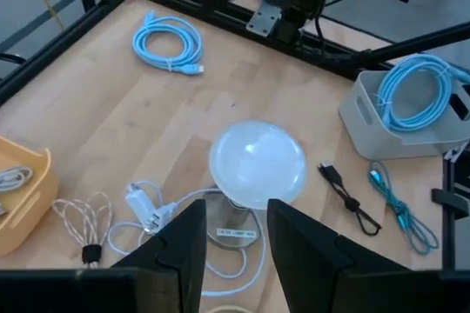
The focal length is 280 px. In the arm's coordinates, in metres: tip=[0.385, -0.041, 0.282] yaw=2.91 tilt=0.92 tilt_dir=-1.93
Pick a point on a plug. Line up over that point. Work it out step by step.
Plug: pixel (142, 204)
Going straight down, the gripper lands at: (181, 295)
Gap right in the image: about -0.057 m
Gap up in the image: about 0.095 m
Image right, in the arm's axes = (cos(yaw), sin(yaw)) = (cos(2.91), sin(2.91)) = (-0.973, 0.230)
Image up, in the arm's axes = (-sin(yaw), cos(yaw)) = (-0.230, -0.973)
Move = gap right * image right + gap up * image up = -0.057 * (-0.973, 0.230) + 0.095 * (-0.230, -0.973) = (0.034, -0.106) m
Target = tip + move = (0.385, -0.041) + (0.034, -0.106) = (0.419, -0.147) m
Length of the move = sqrt(0.034^2 + (-0.106)^2) = 0.111 m
Lined up before moving (within 0.02 m)? 0.111 >= 0.02, so no
